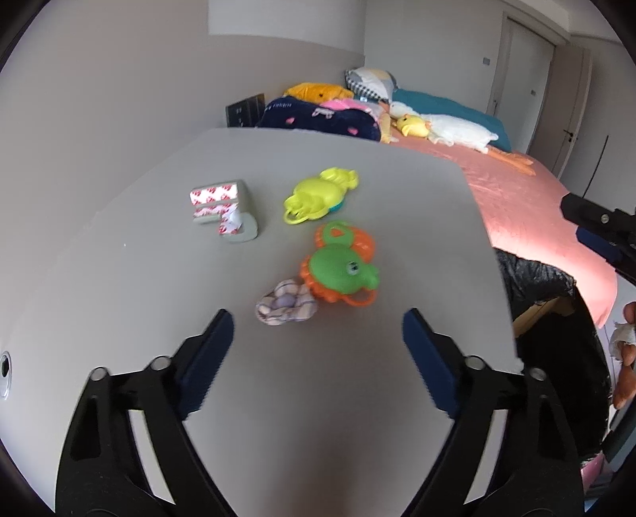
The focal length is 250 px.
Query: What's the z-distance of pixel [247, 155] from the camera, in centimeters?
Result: 33.2 centimeters.
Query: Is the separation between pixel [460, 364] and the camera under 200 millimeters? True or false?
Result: True.
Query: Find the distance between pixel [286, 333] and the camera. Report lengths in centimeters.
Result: 15.0 centimeters.
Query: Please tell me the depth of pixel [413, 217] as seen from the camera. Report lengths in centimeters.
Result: 24.1 centimeters.
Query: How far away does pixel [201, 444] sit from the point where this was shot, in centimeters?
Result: 9.5 centimeters.
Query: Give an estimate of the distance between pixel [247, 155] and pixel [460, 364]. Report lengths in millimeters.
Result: 357 millimeters.
